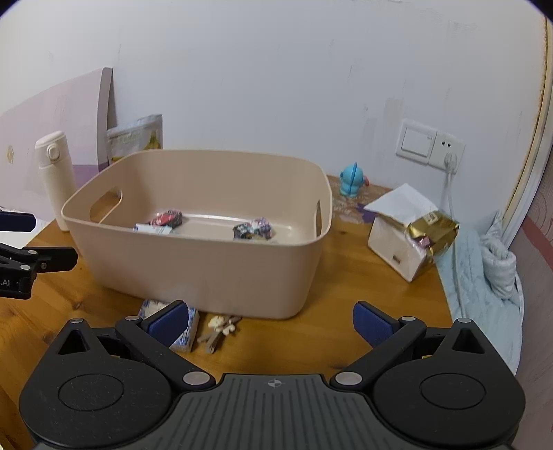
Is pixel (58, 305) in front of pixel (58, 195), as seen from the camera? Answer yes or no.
Yes.
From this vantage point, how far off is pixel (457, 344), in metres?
About 0.071 meters.
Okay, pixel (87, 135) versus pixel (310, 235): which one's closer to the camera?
Pixel (310, 235).
